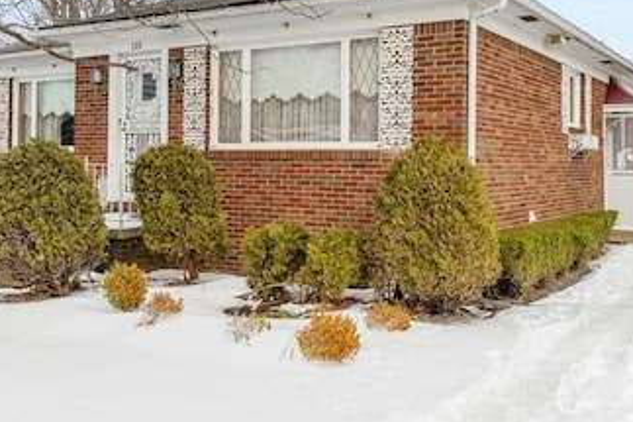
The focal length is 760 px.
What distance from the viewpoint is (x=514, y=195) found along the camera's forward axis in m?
9.73

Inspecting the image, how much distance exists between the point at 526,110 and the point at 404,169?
10.4 ft

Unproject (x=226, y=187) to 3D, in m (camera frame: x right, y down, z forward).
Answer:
(-1.20, -0.32, 10.16)

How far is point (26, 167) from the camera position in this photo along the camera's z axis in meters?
8.91

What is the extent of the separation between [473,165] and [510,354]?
7.12 feet

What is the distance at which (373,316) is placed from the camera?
22.8 ft

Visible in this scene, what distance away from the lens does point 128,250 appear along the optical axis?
10.4 meters

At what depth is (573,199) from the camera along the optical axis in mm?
12509

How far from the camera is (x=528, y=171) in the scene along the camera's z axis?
33.6 ft

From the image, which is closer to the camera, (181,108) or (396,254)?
(396,254)

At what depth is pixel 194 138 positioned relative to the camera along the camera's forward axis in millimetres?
10441

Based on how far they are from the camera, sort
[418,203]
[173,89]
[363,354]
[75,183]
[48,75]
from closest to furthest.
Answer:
[363,354]
[418,203]
[75,183]
[173,89]
[48,75]

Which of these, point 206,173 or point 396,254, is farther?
point 206,173

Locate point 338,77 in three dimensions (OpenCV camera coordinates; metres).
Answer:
(0.27, -1.63, 9.16)

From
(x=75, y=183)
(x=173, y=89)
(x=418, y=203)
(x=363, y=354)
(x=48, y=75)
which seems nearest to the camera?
(x=363, y=354)

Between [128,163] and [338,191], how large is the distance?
4084 millimetres

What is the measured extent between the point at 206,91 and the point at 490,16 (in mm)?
3989

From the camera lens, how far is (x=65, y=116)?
13.6 metres

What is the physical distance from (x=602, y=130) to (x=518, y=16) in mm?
6481

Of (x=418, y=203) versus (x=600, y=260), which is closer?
(x=418, y=203)

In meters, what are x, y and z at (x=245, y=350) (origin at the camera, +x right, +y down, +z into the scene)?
(-0.57, 1.12, 6.35)

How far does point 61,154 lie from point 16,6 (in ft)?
54.9

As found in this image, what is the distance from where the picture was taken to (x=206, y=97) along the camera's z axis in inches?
407
